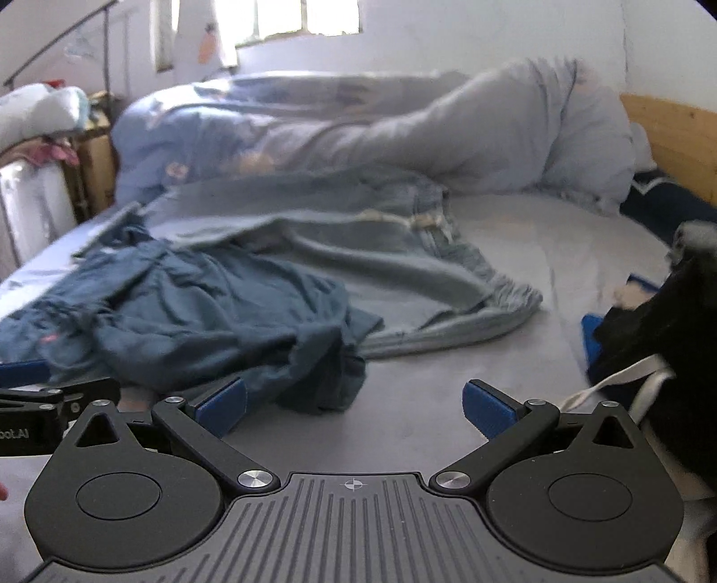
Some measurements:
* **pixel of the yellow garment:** No yellow garment in view
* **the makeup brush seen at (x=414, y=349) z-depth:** Can't see any makeup brush
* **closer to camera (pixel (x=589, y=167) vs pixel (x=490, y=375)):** Pixel (x=490, y=375)
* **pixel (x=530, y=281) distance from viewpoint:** 38 cm
